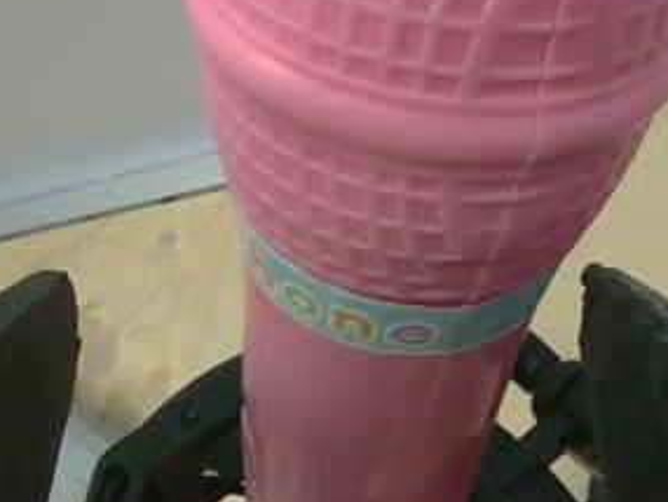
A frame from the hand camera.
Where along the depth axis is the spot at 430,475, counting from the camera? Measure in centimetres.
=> roughly 12.2 cm
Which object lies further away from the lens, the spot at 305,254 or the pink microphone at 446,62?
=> the spot at 305,254
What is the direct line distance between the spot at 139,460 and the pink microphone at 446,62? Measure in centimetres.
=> roughly 13.4 cm
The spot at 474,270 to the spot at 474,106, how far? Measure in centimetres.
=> roughly 2.1 cm
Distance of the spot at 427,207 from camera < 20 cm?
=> yes
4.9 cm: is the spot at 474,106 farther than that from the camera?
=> yes
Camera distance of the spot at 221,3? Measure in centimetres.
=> roughly 7.4 cm
